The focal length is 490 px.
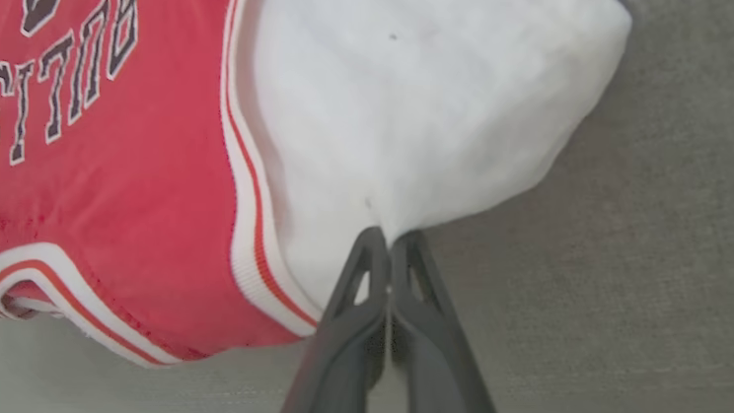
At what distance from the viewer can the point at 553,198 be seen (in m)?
0.147

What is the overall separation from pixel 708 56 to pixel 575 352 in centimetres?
9.3

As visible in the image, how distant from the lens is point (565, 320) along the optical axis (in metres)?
0.152

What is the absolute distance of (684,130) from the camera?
12.5 cm

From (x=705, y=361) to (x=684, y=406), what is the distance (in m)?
0.017

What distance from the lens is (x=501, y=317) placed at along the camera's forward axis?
164 mm

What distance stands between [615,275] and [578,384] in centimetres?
3.9

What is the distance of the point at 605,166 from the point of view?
13.7cm

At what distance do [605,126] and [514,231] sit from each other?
0.139 feet

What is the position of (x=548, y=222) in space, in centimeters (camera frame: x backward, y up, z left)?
(-15.0, -0.5, -5.5)

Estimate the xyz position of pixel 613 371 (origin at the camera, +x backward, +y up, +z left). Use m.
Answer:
(-0.148, -0.049, -0.073)

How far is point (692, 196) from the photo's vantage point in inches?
4.98

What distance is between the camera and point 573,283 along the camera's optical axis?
0.148 m

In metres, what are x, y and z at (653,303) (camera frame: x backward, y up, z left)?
(-0.137, -0.027, -0.080)

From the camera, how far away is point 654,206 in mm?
132

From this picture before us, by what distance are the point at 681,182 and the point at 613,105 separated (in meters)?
0.027

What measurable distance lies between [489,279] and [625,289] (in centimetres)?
4.1

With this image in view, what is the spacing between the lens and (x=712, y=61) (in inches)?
4.64
